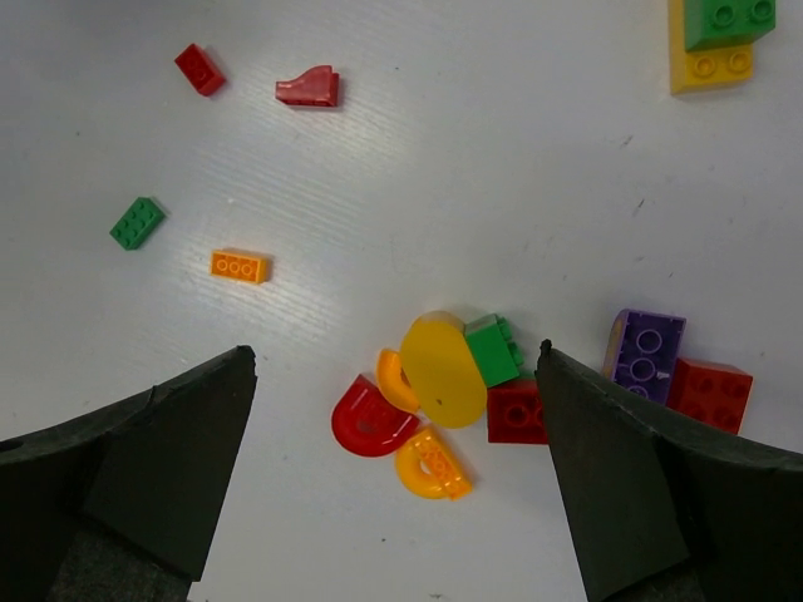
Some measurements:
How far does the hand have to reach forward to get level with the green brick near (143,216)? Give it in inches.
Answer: 5.9 inches
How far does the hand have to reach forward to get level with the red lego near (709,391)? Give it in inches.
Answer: 1.7 inches
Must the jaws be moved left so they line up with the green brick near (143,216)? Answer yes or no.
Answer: yes
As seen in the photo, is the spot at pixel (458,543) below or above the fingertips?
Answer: below
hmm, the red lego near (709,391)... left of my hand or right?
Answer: right
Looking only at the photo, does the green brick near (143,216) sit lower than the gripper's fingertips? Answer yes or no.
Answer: no
